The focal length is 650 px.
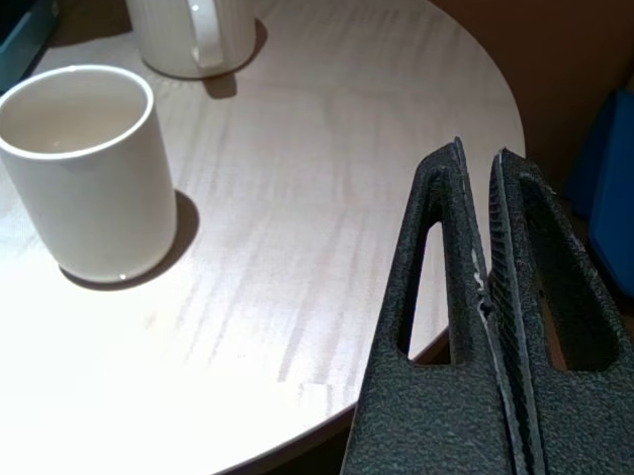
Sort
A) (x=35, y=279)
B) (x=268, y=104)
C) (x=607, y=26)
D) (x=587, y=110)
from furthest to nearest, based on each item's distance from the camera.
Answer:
(x=587, y=110) > (x=607, y=26) > (x=268, y=104) > (x=35, y=279)

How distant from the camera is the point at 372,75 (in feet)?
1.76

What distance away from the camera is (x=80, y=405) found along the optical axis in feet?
1.13

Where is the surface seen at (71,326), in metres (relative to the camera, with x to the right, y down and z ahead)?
(-0.128, 0.046, 0.377)

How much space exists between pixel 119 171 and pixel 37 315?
105 millimetres

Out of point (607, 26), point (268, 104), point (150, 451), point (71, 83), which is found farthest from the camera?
point (607, 26)

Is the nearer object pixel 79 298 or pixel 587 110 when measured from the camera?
pixel 79 298

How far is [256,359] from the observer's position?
0.35m

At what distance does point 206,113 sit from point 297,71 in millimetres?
87

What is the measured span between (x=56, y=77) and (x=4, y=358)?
5.72 inches

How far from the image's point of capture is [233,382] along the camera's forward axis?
346 millimetres

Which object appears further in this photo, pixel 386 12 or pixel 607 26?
pixel 607 26

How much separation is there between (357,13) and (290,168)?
22.7 centimetres

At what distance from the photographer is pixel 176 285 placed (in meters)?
0.39

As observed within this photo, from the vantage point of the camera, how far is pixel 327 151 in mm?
469

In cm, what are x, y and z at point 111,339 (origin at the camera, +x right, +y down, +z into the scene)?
(-10.5, 5.2, 37.0)

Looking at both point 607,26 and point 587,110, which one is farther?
point 587,110

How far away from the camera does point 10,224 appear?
1.420 ft

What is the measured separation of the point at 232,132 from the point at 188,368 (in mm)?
196

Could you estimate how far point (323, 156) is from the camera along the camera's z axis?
46.6 centimetres

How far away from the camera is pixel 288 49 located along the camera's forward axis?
0.56 meters

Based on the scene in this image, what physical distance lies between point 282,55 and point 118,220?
0.857ft

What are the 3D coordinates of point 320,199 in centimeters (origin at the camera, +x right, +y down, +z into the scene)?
(0.3, -2.6, 43.6)
